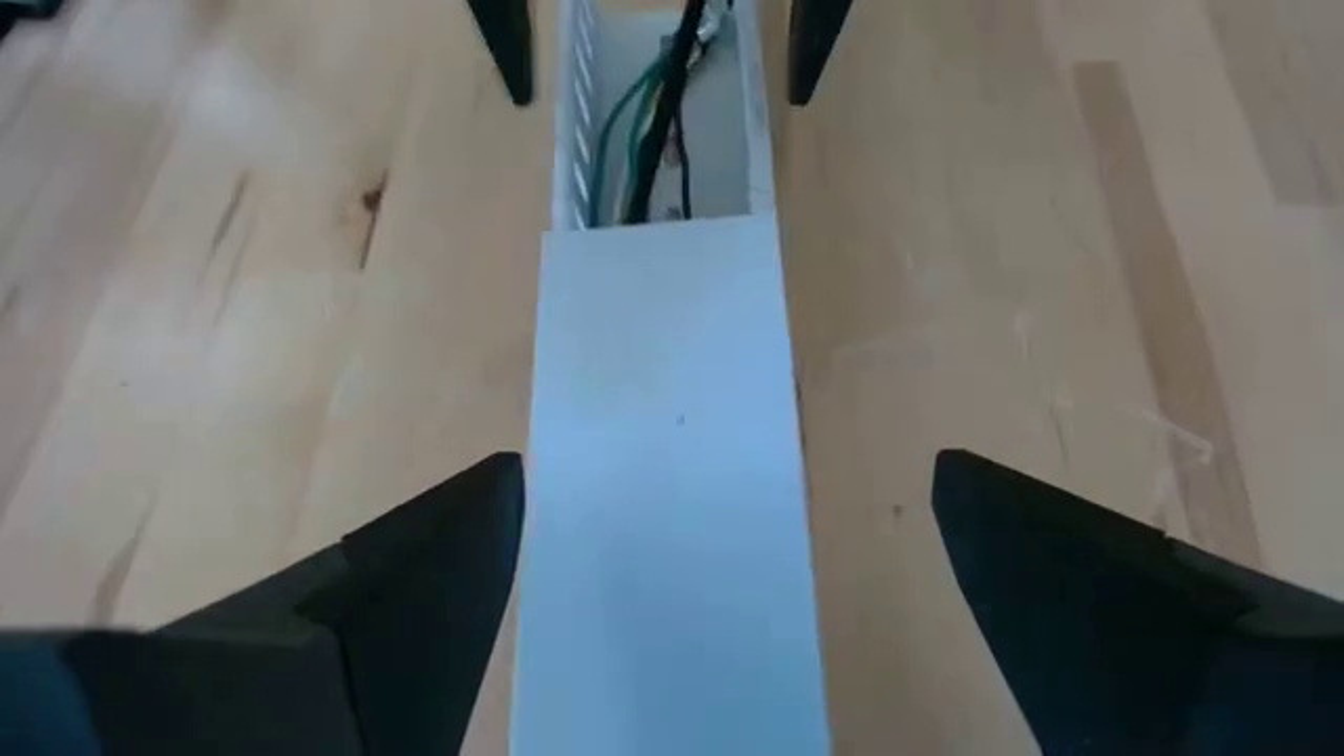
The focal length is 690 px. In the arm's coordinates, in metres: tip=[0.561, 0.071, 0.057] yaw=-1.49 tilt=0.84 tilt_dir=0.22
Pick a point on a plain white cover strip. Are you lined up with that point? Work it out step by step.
Plain white cover strip: at (668, 654)
Spot straight below the gripper: (740, 516)
Error right in the image ≈ -0.012 m
Error up in the image ≈ -0.023 m
Image right, in the arm's axes = (cos(yaw), sin(yaw)) = (cos(-1.49), sin(-1.49)) = (0.081, -0.997)
Image up, in the arm's axes = (-sin(yaw), cos(yaw)) = (0.997, 0.081)
Move = error right * image right + error up * image up = -0.012 * (0.081, -0.997) + (-0.023) * (0.997, 0.081) = (-0.024, 0.010) m
New position = tip + move = (0.561, 0.071) + (-0.024, 0.010) = (0.537, 0.081) m
Length of the move = sqrt((-0.024)^2 + 0.010^2) = 0.026 m
Lined up (within 0.02 m)? 0.026 >= 0.02, so no
